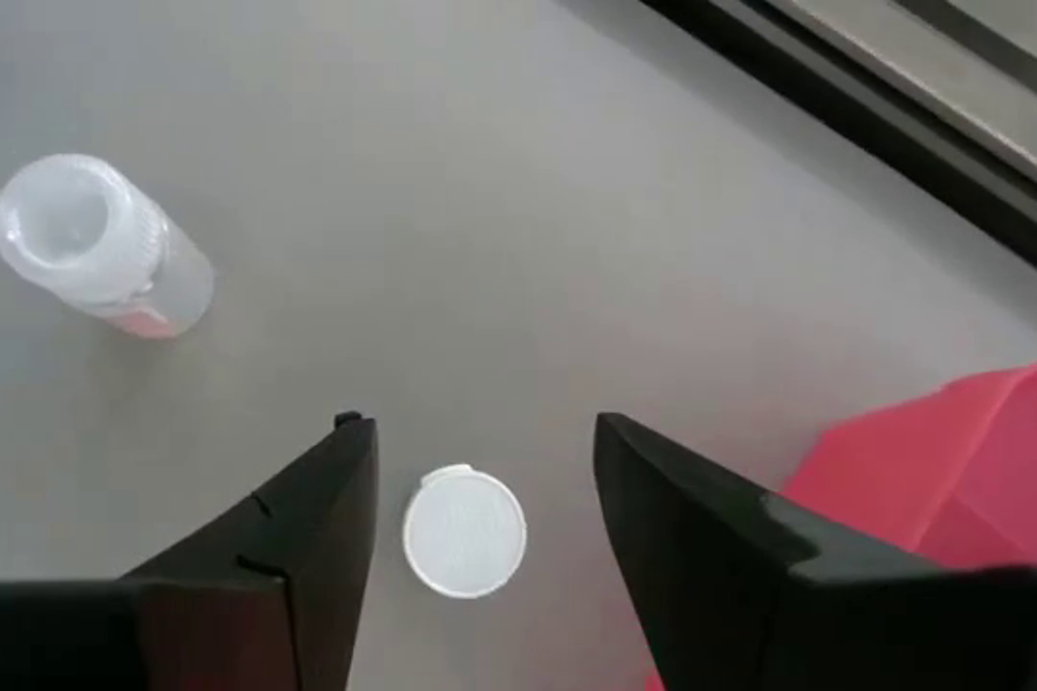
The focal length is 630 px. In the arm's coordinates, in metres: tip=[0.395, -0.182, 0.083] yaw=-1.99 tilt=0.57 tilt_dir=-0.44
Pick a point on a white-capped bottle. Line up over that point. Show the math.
White-capped bottle: pixel (89, 238)
Where the gripper would land: (473, 466)
Offset right in the picture ≈ -0.091 m
Offset up in the picture ≈ 0.048 m
Picture right, in the arm's axes = (cos(yaw), sin(yaw)) = (cos(-1.99), sin(-1.99)) = (-0.407, -0.913)
Picture up, in the arm's axes = (-sin(yaw), cos(yaw)) = (0.913, -0.407)
Move = offset right × picture right + offset up × picture up = -0.091 × (-0.407, -0.913) + 0.048 × (0.913, -0.407) = (0.081, 0.064) m
New position = tip + move = (0.395, -0.182) + (0.081, 0.064) = (0.476, -0.118) m
Length of the move = √(0.081² + 0.064²) = 0.103 m
Lined up already (within 0.02 m)? 0.103 ≥ 0.02, so no
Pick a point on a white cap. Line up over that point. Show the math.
White cap: pixel (465, 524)
Where the gripper would land: (473, 466)
Offset right in the picture ≈ -0.003 m
Offset up in the picture ≈ -0.018 m
Picture right, in the arm's axes = (cos(yaw), sin(yaw)) = (cos(-1.99), sin(-1.99)) = (-0.407, -0.913)
Picture up, in the arm's axes = (-sin(yaw), cos(yaw)) = (0.913, -0.407)
Move = offset right × picture right + offset up × picture up = -0.003 × (-0.407, -0.913) + (-0.018) × (0.913, -0.407) = (-0.015, 0.010) m
New position = tip + move = (0.395, -0.182) + (-0.015, 0.010) = (0.380, -0.172) m
Length of the move = √((-0.015)² + 0.010²) = 0.018 m
Lined up already (within 0.02 m)? 0.018 < 0.02, so yes
